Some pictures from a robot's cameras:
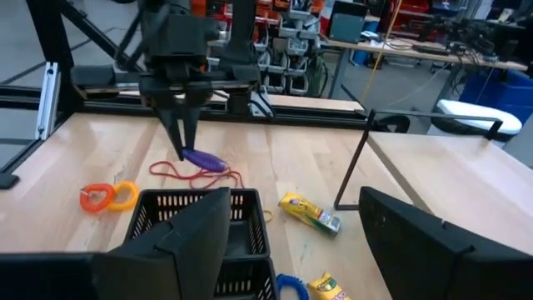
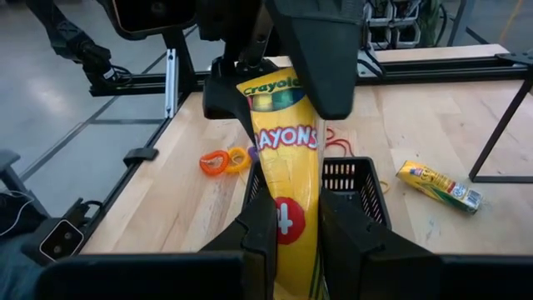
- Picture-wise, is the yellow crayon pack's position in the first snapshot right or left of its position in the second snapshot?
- Left
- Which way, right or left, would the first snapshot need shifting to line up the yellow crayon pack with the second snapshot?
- Right
